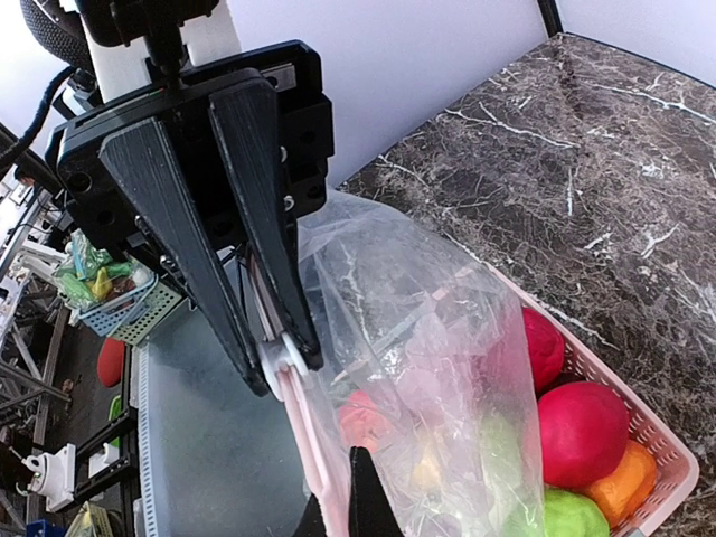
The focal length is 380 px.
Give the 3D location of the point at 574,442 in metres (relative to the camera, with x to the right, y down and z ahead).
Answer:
(0.145, 0.110, 0.198)

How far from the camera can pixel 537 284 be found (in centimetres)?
40.7

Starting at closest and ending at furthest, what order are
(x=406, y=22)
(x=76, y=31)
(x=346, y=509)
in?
(x=346, y=509) → (x=76, y=31) → (x=406, y=22)

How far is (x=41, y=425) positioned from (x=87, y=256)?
9.351 ft

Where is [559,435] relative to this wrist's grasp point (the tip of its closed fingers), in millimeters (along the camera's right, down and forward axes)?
(138, 56, 113)

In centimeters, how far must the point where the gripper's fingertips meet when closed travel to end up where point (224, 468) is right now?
50.3

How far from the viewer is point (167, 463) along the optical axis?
0.56 m

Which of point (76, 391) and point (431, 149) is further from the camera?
point (76, 391)

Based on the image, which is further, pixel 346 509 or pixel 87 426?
pixel 87 426

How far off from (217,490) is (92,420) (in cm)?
241.2

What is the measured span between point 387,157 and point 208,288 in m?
0.65

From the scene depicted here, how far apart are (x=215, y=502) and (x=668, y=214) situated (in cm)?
72.0

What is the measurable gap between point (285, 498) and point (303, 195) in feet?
1.39

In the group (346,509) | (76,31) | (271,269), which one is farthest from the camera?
(76,31)

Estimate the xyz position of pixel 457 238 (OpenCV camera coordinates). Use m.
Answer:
(0.149, -0.042, 0.506)

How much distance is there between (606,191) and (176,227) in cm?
50.6

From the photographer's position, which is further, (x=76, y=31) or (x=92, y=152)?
(x=76, y=31)

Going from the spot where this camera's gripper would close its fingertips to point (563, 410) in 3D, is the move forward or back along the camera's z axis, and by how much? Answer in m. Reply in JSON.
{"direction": "forward", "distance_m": 0.122}

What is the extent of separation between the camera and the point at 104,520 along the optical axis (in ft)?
2.99

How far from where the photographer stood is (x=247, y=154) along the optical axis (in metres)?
0.10

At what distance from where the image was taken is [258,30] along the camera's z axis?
20.98 inches

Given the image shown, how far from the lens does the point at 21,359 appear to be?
101.98 inches

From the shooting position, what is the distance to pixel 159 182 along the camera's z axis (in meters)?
0.09

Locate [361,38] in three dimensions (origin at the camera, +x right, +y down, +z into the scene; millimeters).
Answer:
(25, -407, 594)

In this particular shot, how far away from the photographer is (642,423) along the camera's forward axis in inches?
8.71

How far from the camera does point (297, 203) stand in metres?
0.15

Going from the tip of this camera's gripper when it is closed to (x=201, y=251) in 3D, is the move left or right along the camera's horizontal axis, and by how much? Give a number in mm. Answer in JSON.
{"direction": "left", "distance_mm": 35}
